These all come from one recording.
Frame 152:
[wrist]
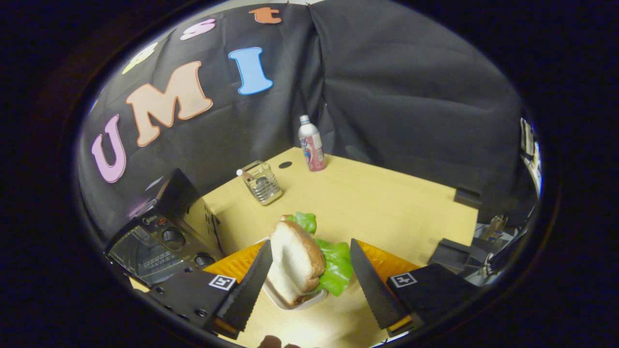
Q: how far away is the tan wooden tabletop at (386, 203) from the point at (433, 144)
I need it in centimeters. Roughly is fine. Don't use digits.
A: fifty-two centimetres
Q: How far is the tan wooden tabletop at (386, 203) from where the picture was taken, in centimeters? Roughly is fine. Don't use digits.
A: thirty-two centimetres
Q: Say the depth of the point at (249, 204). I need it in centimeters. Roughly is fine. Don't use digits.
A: forty-two centimetres
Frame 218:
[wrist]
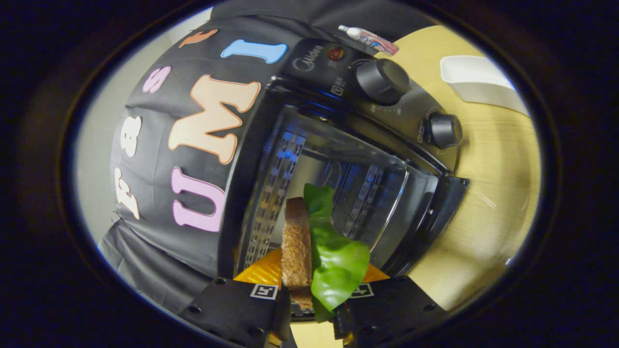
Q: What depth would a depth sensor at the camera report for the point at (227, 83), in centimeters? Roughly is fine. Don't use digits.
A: forty-three centimetres
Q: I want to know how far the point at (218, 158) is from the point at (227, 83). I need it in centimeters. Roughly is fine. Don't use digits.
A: thirty-four centimetres
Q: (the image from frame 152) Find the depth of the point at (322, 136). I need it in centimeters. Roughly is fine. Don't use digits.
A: ninety-two centimetres
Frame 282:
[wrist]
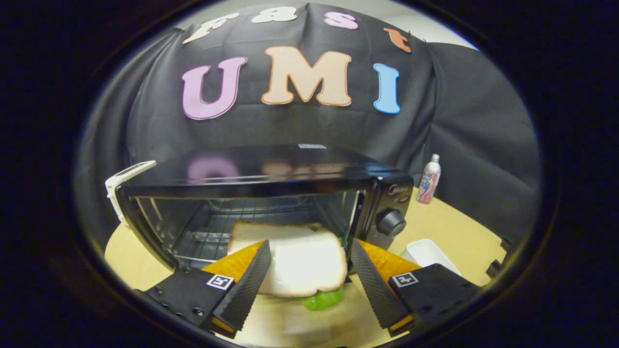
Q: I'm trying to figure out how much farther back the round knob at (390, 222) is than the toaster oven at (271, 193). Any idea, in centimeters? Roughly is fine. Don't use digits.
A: three centimetres
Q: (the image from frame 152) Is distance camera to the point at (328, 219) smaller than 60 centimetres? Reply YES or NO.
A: YES
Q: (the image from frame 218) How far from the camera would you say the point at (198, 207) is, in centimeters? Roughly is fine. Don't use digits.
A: fifty-one centimetres
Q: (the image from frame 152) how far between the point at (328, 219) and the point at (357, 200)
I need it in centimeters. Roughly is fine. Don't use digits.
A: nine centimetres
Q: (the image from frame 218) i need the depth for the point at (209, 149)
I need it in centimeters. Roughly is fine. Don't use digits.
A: forty-seven centimetres
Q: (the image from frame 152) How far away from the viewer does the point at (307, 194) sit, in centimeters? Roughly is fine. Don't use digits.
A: forty-one centimetres
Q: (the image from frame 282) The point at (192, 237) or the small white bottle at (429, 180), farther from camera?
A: the small white bottle at (429, 180)
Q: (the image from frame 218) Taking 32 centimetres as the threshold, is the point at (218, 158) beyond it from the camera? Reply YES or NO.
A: YES
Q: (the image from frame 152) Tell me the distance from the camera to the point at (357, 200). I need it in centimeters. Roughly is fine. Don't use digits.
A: thirty-five centimetres
